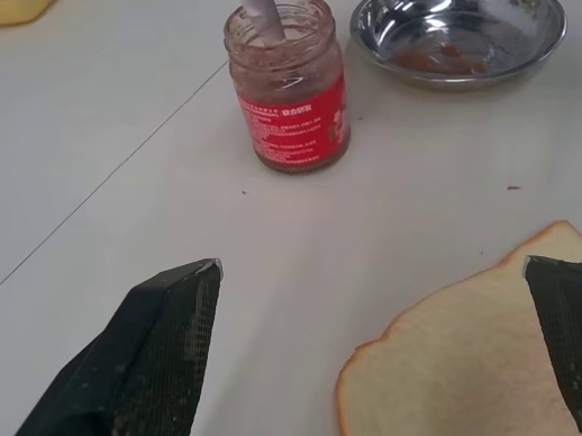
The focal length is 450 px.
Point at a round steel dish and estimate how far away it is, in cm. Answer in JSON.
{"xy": [458, 26], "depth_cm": 33.0}
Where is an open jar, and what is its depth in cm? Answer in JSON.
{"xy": [289, 85], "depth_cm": 20.9}
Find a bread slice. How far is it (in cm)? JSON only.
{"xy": [483, 400], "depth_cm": 17.1}
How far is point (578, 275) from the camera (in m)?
0.083
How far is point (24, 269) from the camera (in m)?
0.238
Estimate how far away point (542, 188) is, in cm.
23.9
